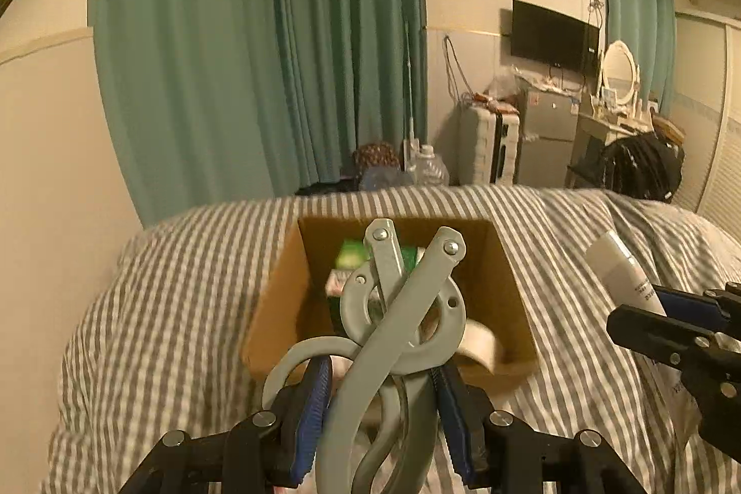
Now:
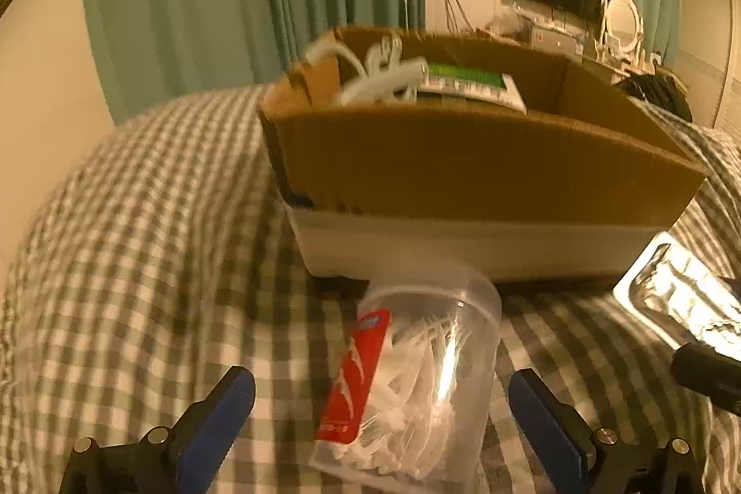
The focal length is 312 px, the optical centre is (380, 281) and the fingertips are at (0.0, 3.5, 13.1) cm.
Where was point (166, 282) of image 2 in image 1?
[197, 396]
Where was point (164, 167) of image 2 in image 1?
[186, 300]
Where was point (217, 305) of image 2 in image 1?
[230, 419]
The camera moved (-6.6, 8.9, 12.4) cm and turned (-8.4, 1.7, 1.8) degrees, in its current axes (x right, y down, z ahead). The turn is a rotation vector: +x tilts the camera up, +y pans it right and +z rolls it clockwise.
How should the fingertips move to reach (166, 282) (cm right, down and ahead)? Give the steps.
In image 1: (197, 396)
Lens distortion: too large to triangulate
Depth ~ 16.7 cm
Right of the camera ~ -13.9 cm
Down from the camera ~ 0.0 cm
Offset = (right, down, depth) - fingertips = (-13.9, 0.0, 16.7) - (0.0, 3.5, 13.1) = (-13.9, -3.5, 3.6) cm
Between the fingers? no
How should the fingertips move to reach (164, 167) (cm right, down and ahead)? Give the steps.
In image 1: (186, 300)
Lens distortion: too large to triangulate
Depth ~ 22.5 cm
Right of the camera ~ -20.3 cm
Down from the camera ~ -10.7 cm
Offset = (right, down, depth) - fingertips = (-20.3, -10.7, 22.5) - (0.0, 3.5, 13.1) = (-20.3, -14.2, 9.4) cm
Between the fingers? no
